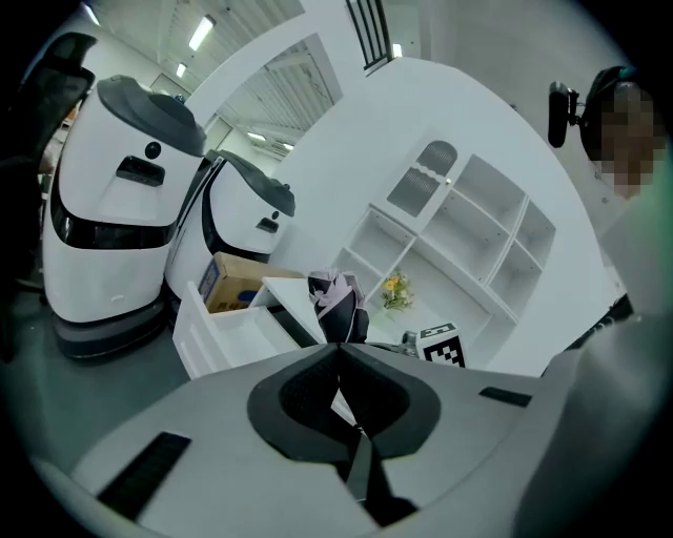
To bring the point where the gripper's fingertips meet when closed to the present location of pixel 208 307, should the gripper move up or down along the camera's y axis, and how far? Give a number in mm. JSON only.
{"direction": "down", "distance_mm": 109}

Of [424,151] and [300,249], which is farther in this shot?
[300,249]

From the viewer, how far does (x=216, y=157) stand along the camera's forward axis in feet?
2.200

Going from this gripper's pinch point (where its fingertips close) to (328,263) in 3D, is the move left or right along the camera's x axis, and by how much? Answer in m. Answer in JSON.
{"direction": "left", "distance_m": 0.055}

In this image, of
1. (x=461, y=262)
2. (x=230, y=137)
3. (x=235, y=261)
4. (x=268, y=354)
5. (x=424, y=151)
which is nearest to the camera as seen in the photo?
(x=268, y=354)

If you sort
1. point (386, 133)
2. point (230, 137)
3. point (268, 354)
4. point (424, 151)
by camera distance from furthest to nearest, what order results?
point (230, 137), point (386, 133), point (424, 151), point (268, 354)

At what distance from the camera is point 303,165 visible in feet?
4.317

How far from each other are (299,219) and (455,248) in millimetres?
1173

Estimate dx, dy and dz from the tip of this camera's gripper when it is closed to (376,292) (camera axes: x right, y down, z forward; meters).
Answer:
(0.221, 0.085, 0.780)

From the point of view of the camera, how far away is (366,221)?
0.874m

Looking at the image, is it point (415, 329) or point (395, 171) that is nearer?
point (395, 171)

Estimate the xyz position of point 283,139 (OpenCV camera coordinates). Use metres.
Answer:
(-1.495, -3.618, 3.587)

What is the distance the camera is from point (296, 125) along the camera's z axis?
293.1 cm

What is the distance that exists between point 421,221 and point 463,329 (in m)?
0.736

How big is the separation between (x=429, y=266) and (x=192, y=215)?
1404 mm

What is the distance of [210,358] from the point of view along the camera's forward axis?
0.809 feet

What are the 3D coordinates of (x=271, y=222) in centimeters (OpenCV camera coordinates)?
(-38.8, -27.7, 88.7)

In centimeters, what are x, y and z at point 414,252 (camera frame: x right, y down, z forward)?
(49.6, -10.2, 95.3)

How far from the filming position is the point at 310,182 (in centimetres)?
126.7

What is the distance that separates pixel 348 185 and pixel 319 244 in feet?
1.691

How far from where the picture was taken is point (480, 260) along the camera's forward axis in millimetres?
789

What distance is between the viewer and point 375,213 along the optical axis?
0.818 meters

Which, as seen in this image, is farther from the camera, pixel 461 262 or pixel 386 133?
pixel 386 133

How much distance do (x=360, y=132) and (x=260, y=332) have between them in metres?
1.663

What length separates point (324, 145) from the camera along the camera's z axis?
4.149 ft

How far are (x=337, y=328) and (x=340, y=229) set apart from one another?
983 mm

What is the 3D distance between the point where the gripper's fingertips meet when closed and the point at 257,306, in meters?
0.585
